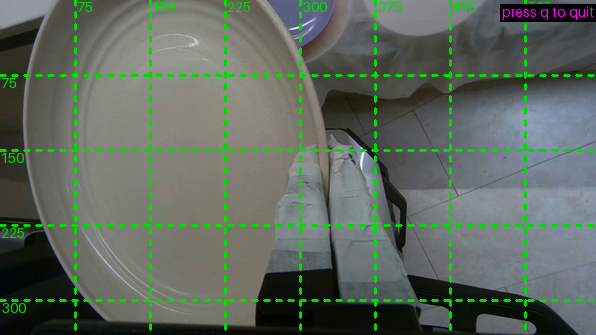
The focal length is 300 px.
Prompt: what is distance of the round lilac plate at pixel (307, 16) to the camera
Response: approximately 626 millimeters

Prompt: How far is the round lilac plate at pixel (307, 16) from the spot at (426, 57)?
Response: approximately 260 millimeters

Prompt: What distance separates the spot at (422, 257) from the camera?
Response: approximately 1052 millimeters

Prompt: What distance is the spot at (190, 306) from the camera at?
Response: approximately 183 millimeters

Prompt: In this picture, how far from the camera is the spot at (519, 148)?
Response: approximately 929 millimeters

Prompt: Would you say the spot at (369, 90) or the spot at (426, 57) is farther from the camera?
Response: the spot at (369, 90)

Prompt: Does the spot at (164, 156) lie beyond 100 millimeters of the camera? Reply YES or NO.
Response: YES

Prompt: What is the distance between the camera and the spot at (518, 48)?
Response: approximately 570 millimeters

